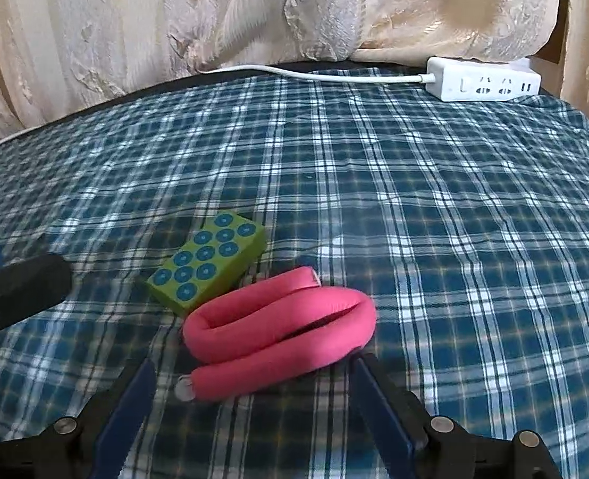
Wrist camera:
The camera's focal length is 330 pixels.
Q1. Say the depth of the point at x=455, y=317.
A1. about 5.5 inches

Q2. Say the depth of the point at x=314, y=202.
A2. about 7.9 inches

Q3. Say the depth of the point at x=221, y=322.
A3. about 5.2 inches

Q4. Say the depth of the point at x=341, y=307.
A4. about 5.1 inches

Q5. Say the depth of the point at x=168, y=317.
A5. about 5.9 inches

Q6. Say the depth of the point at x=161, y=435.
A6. about 4.3 inches

